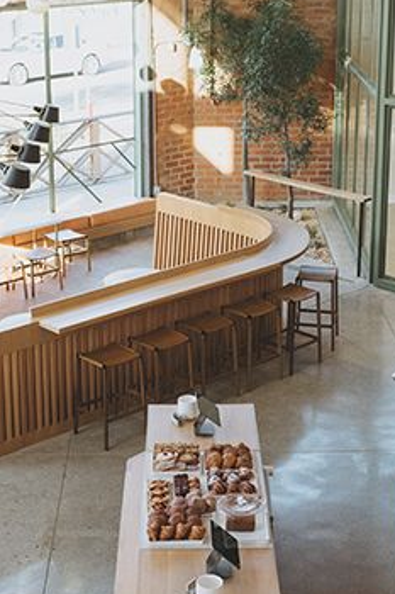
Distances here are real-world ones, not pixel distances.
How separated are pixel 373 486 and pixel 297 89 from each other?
7321mm

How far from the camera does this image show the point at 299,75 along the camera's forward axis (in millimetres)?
14774

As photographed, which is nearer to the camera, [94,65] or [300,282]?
[300,282]

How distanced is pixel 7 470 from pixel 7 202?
6296 millimetres

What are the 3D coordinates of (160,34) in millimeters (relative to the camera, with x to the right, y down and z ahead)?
(-484, -3392, 15469)

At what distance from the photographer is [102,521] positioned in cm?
831

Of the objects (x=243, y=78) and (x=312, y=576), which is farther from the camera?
(x=243, y=78)

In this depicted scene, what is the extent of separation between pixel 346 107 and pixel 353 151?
79 cm

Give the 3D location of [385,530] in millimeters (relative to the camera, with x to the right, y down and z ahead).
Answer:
(1265, 1563, 8190)

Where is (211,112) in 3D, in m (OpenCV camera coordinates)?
(0.18, -2.47, 16.08)

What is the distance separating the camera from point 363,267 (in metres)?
13.8

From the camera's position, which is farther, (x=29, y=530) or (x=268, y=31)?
(x=268, y=31)

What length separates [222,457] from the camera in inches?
275

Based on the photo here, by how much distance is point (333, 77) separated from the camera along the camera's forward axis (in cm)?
1607

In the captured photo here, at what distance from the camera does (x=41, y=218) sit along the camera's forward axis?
14957 mm

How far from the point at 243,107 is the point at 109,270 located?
3173 mm

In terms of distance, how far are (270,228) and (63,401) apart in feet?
9.27

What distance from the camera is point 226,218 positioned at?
39.1 feet

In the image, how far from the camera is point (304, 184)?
1397 cm

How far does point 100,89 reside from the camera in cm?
1531

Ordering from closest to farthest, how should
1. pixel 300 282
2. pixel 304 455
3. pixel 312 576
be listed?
1. pixel 312 576
2. pixel 304 455
3. pixel 300 282

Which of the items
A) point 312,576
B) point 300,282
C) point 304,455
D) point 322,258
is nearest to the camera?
point 312,576

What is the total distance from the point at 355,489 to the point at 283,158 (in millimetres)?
8206
